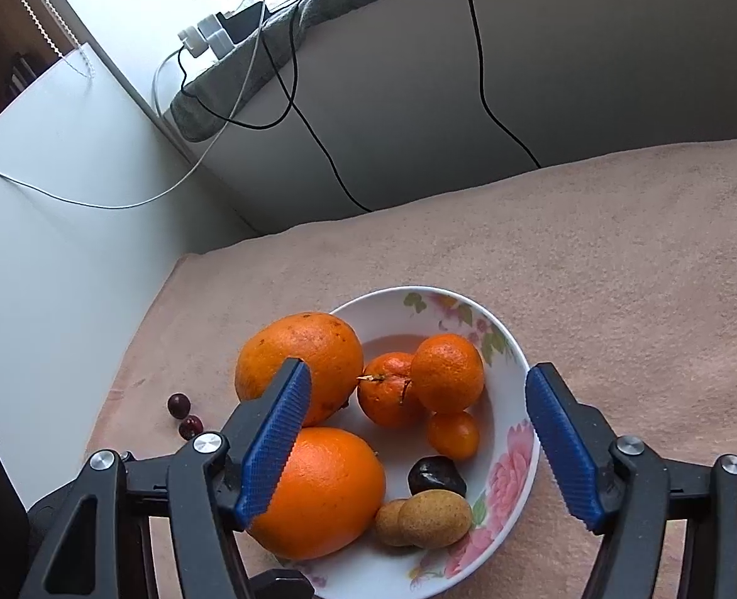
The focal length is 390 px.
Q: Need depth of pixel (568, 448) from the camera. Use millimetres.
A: 74 mm
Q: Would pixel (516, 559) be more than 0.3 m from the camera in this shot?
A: no
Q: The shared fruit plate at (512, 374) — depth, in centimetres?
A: 16.2 cm
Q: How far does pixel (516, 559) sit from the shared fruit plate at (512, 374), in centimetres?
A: 8.8 cm
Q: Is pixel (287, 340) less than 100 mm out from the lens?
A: no
